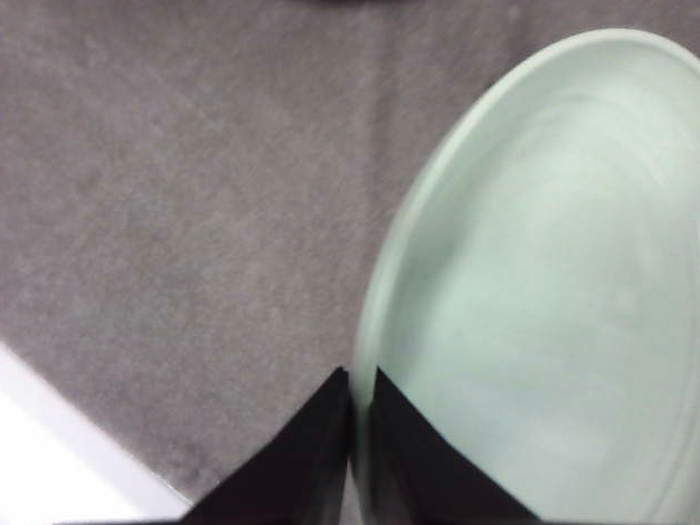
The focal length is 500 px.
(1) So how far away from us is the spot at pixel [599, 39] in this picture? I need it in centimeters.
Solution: It's roughly 12.8 cm from the lens.
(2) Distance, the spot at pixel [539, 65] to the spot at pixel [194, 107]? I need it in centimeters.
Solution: approx 18.6 cm
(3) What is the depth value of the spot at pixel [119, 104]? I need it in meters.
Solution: 0.258 m, roughly.
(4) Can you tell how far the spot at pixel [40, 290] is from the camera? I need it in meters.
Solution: The camera is 0.246 m from the spot at pixel [40, 290].
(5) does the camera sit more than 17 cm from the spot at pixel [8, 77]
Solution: Yes.
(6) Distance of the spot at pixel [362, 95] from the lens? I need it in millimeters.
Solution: Looks like 259 mm.
